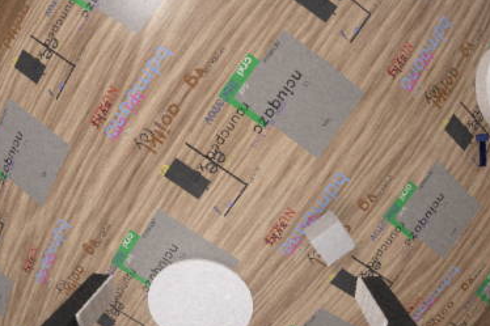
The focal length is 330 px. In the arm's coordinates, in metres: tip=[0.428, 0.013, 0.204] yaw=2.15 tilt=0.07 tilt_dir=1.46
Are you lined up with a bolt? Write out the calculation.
Bolt: at (482, 147)
Spot straight below the gripper: (234, 201)
Error right in the picture ≈ 0.240 m
Error up in the picture ≈ 0.046 m
Picture right, in the arm's axes = (cos(yaw), sin(yaw)) = (cos(2.15), sin(2.15)) = (-0.547, 0.837)
Picture up, in the arm's axes = (-sin(yaw), cos(yaw)) = (-0.837, -0.547)
Move = error right × picture right + error up × picture up = 0.240 × (-0.547, 0.837) + 0.046 × (-0.837, -0.547) = (-0.170, 0.176) m
Goal = tip + move = (0.428, 0.013) + (-0.170, 0.176) = (0.258, 0.189) m
Length of the move = √((-0.170)² + 0.176²) = 0.245 m
Lined up (within 0.02 m)? 0.245 ≥ 0.02, so no
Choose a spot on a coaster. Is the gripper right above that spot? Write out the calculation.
Coaster: at (201, 301)
Spot straight below the gripper: (234, 201)
Error right in the picture ≈ -0.034 m
Error up in the picture ≈ -0.096 m
Picture right, in the arm's axes = (cos(yaw), sin(yaw)) = (cos(2.15), sin(2.15)) = (-0.547, 0.837)
Picture up, in the arm's axes = (-sin(yaw), cos(yaw)) = (-0.837, -0.547)
Move = error right × picture right + error up × picture up = -0.034 × (-0.547, 0.837) + (-0.096) × (-0.837, -0.547) = (0.099, 0.024) m
Goal = tip + move = (0.428, 0.013) + (0.099, 0.024) = (0.527, 0.037) m
Length of the move = √(0.099² + 0.024²) = 0.102 m
Lined up (within 0.02 m)? 0.102 ≥ 0.02, so no
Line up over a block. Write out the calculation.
Block: at (329, 237)
Spot straight below the gripper: (234, 201)
Error right in the picture ≈ 0.074 m
Error up in the picture ≈ -0.023 m
Picture right, in the arm's axes = (cos(yaw), sin(yaw)) = (cos(2.15), sin(2.15)) = (-0.547, 0.837)
Picture up, in the arm's axes = (-sin(yaw), cos(yaw)) = (-0.837, -0.547)
Move = error right × picture right + error up × picture up = 0.074 × (-0.547, 0.837) + (-0.023) × (-0.837, -0.547) = (-0.021, 0.075) m
Goal = tip + move = (0.428, 0.013) + (-0.021, 0.075) = (0.407, 0.088) m
Length of the move = √((-0.021)² + 0.075²) = 0.078 m
Already lined up (within 0.02 m)? 0.078 ≥ 0.02, so no
